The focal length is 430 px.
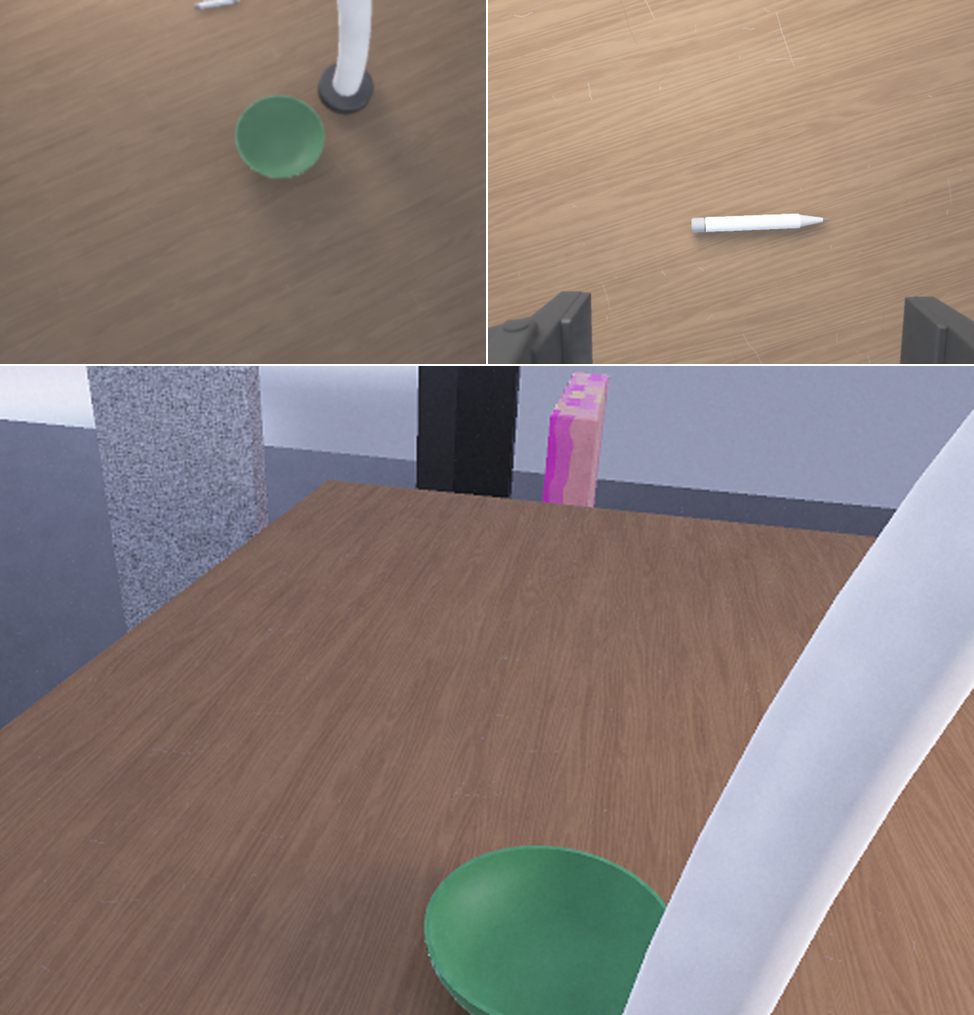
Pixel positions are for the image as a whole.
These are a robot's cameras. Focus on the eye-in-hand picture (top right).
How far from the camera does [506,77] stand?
25.0 centimetres

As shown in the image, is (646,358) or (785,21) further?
(646,358)

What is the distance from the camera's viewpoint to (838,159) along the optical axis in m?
0.277

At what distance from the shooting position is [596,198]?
265 millimetres

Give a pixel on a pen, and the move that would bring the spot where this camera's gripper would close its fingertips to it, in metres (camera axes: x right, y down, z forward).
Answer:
[753, 222], offset (0.010, -0.012, 0.160)

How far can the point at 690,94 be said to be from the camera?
0.860 ft

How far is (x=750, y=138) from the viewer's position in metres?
0.270

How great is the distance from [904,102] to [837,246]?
10.0cm

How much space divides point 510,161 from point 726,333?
0.578 ft

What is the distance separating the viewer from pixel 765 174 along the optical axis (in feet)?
0.899

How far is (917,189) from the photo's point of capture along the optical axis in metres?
0.286

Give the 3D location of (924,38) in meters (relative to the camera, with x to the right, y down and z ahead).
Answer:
(0.119, -0.088, 0.272)

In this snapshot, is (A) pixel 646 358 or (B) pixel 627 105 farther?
(A) pixel 646 358

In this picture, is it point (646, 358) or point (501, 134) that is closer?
point (501, 134)

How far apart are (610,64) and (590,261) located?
0.405 feet

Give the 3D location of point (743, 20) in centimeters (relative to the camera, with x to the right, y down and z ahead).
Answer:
(0.7, -9.7, 25.9)

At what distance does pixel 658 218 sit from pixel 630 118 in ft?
0.214

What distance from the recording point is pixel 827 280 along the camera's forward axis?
28.9 cm
